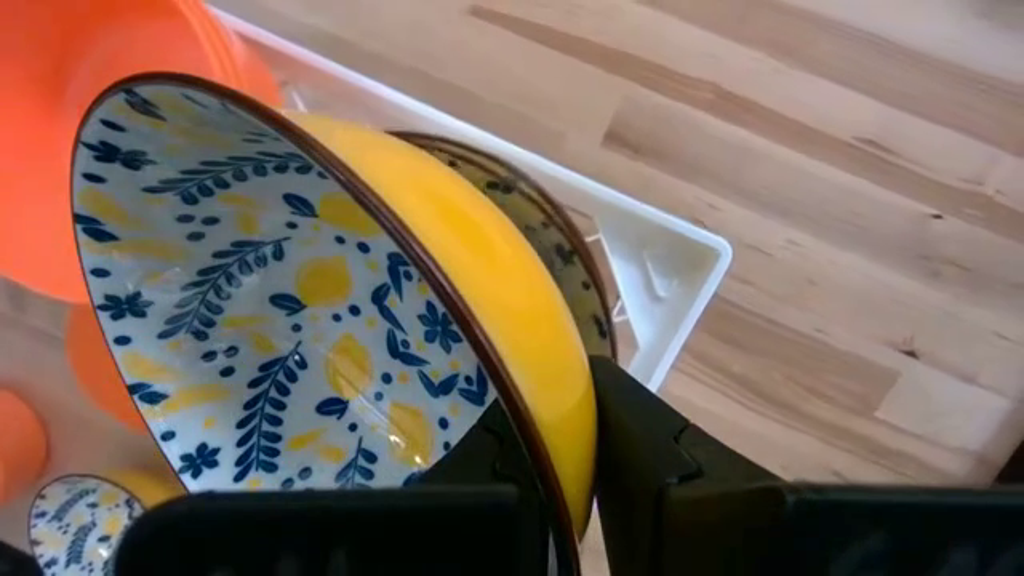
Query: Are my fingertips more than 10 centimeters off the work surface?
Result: Yes.
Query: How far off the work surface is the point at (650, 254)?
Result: It's 14.5 centimeters up.
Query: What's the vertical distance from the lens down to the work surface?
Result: It's 35.5 centimeters up.
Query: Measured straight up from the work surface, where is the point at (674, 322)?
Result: It's 14.9 centimeters up.
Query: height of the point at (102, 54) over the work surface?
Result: It's 17.4 centimeters up.
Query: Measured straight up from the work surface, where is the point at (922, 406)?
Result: It's 0.0 centimeters up.
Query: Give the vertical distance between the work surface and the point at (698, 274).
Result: It's 15.0 centimeters up.
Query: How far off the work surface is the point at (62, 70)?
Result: Its height is 17.5 centimeters.
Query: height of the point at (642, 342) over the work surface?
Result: Its height is 14.6 centimeters.
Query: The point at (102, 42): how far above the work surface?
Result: It's 17.5 centimeters up.
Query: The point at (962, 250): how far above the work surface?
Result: Its height is 0.0 centimeters.
